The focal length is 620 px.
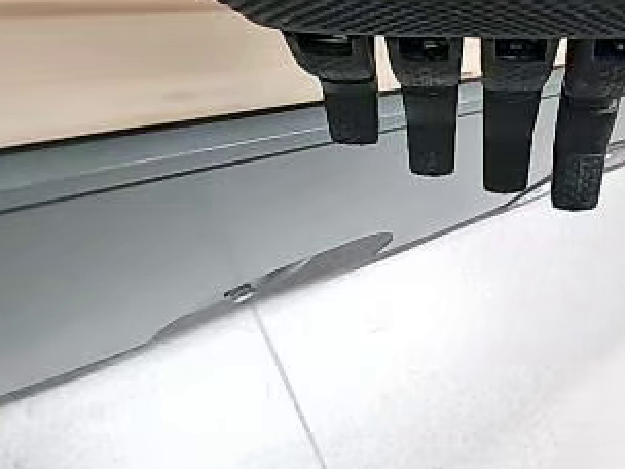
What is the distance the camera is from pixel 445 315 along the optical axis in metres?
0.753

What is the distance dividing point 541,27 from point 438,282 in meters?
0.702

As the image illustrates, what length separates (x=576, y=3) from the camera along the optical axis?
0.071m

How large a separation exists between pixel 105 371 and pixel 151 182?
39.7 centimetres

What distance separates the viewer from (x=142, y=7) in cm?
15.7

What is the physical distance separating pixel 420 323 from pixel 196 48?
23.43 inches

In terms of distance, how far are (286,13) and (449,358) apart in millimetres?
692

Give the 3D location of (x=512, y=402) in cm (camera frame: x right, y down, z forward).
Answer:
(24.7, 20.9, 74.4)

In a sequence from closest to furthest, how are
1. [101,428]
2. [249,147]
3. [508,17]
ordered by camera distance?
[508,17]
[249,147]
[101,428]

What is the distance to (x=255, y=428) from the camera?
2.030ft

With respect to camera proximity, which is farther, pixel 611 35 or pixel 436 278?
pixel 436 278

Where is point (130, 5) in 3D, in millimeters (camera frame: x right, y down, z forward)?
(-40, -53, 155)

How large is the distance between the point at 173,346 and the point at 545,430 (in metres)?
0.457

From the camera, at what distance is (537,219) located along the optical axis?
89.1 centimetres

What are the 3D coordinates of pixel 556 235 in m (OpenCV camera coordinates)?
(0.369, 0.001, 0.899)

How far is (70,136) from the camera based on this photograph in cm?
20.6

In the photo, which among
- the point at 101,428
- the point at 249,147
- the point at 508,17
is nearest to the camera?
the point at 508,17

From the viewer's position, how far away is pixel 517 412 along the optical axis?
2.434 ft

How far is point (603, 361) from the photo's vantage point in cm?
83.8

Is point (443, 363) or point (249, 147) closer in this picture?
point (249, 147)

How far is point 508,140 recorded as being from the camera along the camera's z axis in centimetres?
14.7

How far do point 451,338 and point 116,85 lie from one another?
623 millimetres
